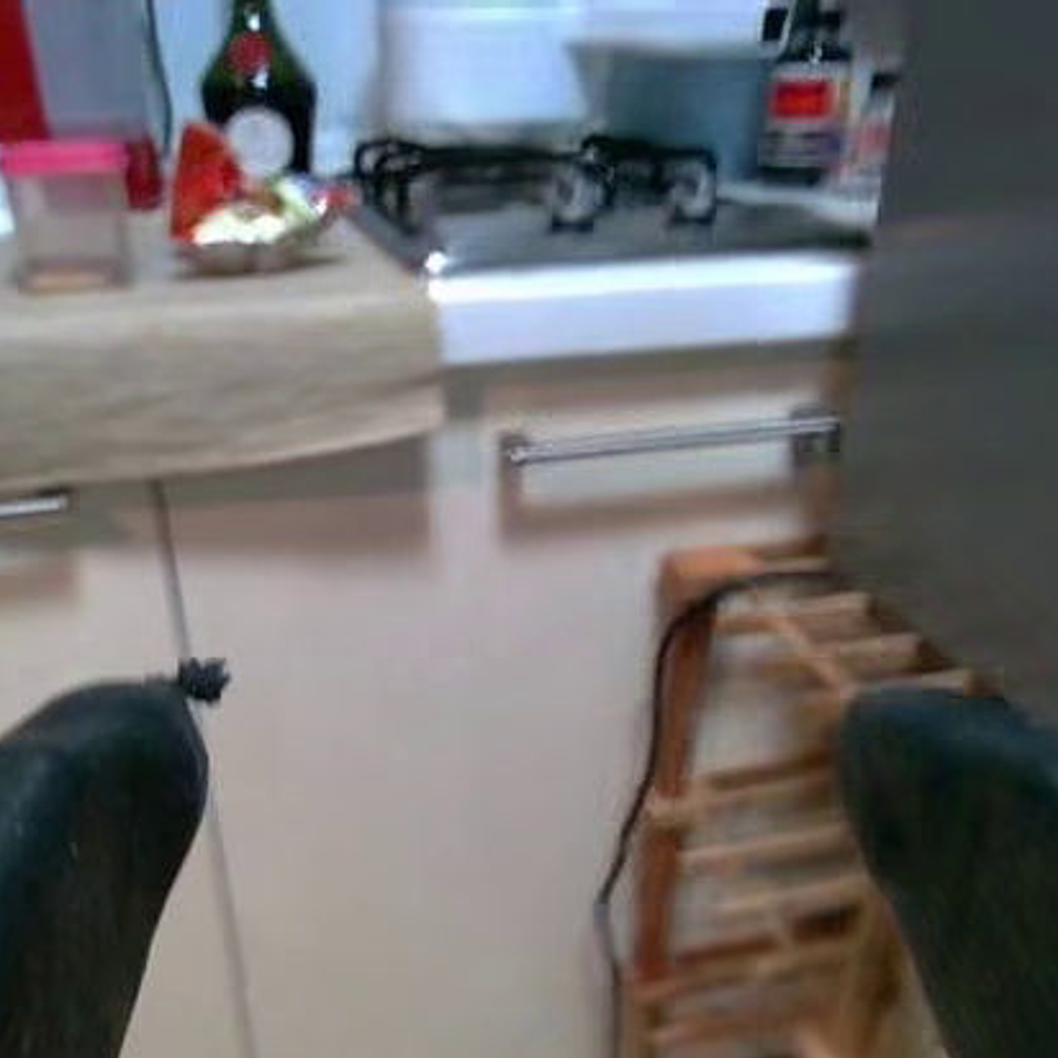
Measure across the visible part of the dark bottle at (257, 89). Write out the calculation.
True size ~ 9.6 cm
Edge pixels: (201, 89), (314, 89)
Size in pixels = 314 - 201 = 113 px
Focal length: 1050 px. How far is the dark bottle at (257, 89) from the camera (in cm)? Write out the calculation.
Distance from the camera = focal length * true size / size in pixels = 1050 * 9.6 / 113 = 89.2 cm
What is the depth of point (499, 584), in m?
0.638
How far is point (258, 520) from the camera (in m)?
0.588
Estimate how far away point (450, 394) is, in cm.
57.1
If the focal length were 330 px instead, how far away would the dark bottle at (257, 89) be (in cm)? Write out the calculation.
Distance from the camera = focal length * true size / size in pixels = 330 * 9.6 / 113 = 28.0 cm
